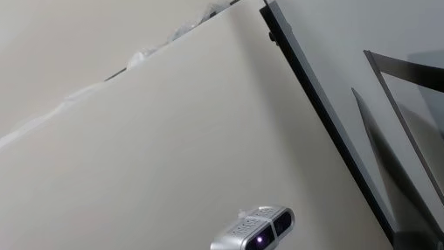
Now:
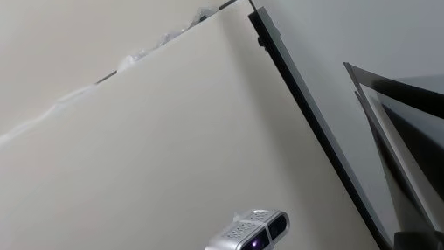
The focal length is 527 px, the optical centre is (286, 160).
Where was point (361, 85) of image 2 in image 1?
[382, 73]
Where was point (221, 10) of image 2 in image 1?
[232, 5]
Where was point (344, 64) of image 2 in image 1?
[364, 52]
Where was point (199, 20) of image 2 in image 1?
[209, 16]
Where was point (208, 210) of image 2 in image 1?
[218, 208]
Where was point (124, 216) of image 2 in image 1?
[134, 214]
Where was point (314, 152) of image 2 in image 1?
[325, 149]
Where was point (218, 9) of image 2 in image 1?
[229, 4]
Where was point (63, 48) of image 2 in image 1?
[72, 45]
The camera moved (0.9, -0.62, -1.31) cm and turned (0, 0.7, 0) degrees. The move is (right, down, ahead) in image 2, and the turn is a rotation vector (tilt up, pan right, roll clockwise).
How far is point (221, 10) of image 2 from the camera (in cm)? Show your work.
In image 1: (232, 5)
Lens distortion: small
With the camera's turn undone = (232, 5) rotated by (0, -0.7, 0) degrees = (225, 5)
Parallax in y = 5 - 10 = -5 px, too small to triangulate
Depth: about 106.4 cm
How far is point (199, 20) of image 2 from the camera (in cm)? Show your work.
In image 1: (209, 16)
Lens distortion: small
With the camera's turn undone = (209, 16) rotated by (0, -0.7, 0) degrees = (202, 16)
Parallax in y = 16 - 20 = -4 px, too small to triangulate
Depth: about 111.0 cm
